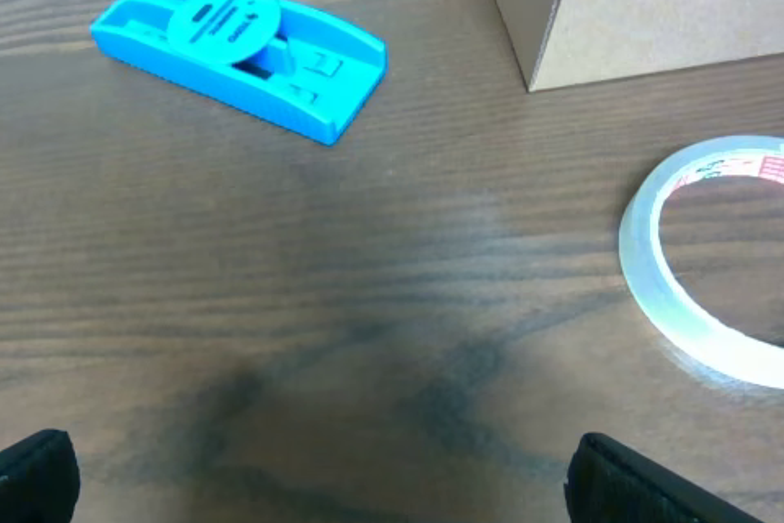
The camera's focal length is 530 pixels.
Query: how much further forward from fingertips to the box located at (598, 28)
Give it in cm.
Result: 16.2 centimeters forward.
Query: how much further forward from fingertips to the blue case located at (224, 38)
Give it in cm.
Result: 18.8 centimeters forward.
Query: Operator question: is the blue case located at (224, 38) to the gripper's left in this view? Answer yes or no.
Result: Yes
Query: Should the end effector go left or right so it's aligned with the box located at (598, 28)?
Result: Right for the box located at (598, 28).
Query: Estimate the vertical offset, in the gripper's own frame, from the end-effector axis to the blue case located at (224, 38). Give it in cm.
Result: You'd move 6.2 centimeters up.
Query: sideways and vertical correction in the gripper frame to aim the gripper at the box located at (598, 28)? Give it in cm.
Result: Move 11.3 centimeters right and 6.7 centimeters up.
